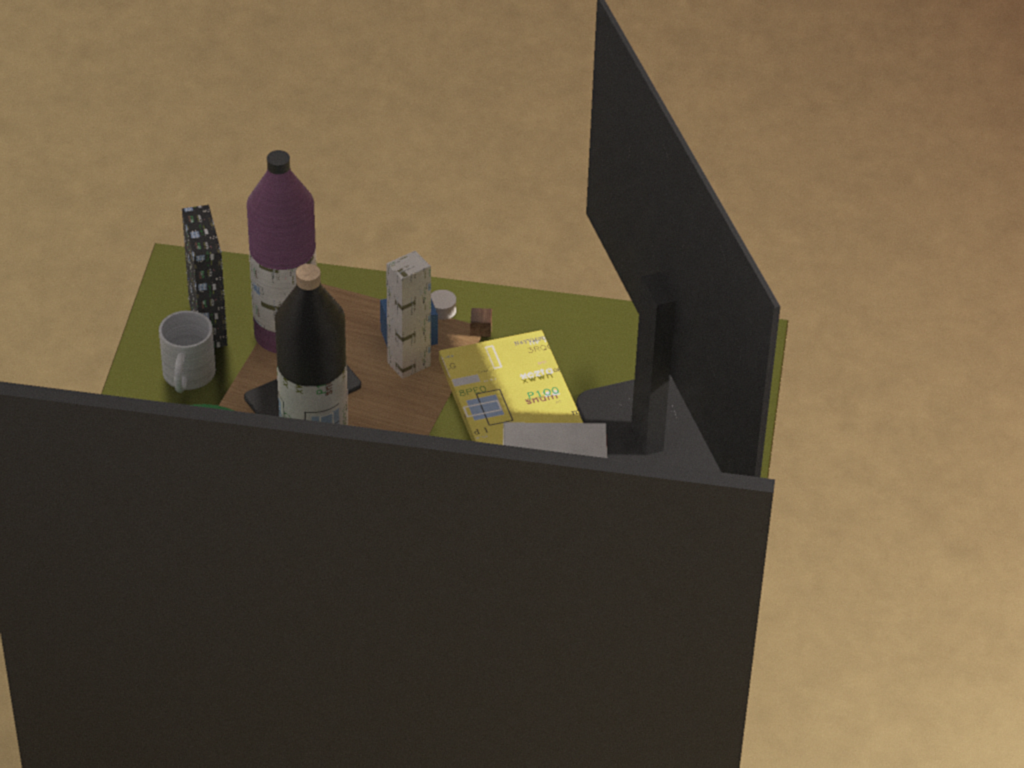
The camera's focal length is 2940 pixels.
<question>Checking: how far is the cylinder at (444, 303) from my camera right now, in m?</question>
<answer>4.01 meters</answer>
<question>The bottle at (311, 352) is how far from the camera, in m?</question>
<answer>3.66 meters</answer>
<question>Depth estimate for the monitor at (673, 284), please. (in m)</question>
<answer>3.65 meters</answer>
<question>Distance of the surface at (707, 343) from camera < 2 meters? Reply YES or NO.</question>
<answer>NO</answer>
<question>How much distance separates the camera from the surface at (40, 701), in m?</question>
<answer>3.67 meters</answer>
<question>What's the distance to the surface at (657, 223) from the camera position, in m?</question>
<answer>3.66 meters</answer>
